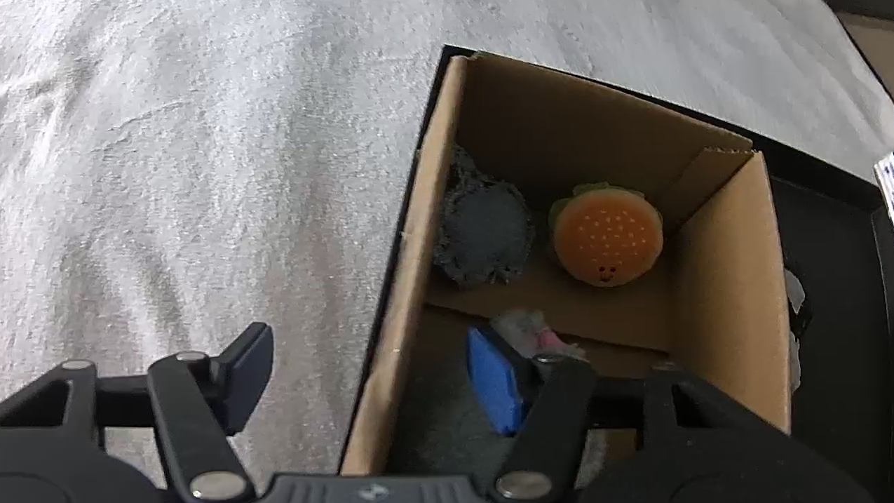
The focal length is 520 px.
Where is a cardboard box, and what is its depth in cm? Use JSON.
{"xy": [412, 246], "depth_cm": 15.0}
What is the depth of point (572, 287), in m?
0.235
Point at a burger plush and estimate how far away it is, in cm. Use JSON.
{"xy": [608, 243], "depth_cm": 21.5}
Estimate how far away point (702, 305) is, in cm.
20.2
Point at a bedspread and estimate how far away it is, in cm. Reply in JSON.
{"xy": [132, 92], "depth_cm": 31.4}
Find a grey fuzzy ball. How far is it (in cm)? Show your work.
Location: (482, 236)
Edge pixels: (475, 285), (497, 179)
Span in pixels = √((497 - 475)² + (285 - 179)²) = 108 px
Physical span ≈ 4.9 cm
Distance = focal length × physical span / span in pixels = 520 × 4.9 / 108 = 23.6 cm
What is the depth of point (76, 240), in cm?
25.0
